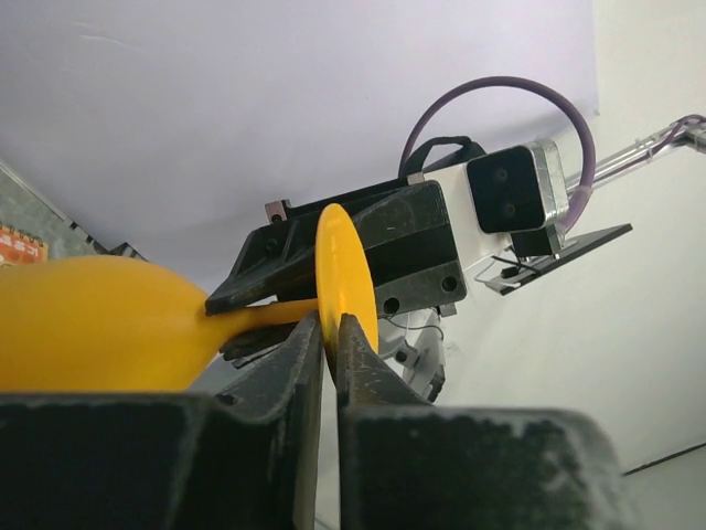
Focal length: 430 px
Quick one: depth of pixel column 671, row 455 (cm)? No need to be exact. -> Looking through the camera, pixel column 671, row 455 is about 189 centimetres away.
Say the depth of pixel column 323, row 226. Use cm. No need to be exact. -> Seen from the camera, pixel column 323, row 226 lies at a depth of 15 centimetres.
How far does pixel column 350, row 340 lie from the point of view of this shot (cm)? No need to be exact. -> Pixel column 350, row 340 appears at a camera distance of 11 centimetres.
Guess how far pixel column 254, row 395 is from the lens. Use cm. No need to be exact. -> The picture puts pixel column 254, row 395 at a depth of 7 centimetres.
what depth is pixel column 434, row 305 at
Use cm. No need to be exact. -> Measured from the camera, pixel column 434, row 305 is 21 centimetres away.
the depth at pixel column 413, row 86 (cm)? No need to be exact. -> The camera is separated from pixel column 413, row 86 by 68 centimetres.
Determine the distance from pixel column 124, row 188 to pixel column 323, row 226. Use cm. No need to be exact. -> The segment joining pixel column 124, row 188 and pixel column 323, row 226 has a length of 63 centimetres.
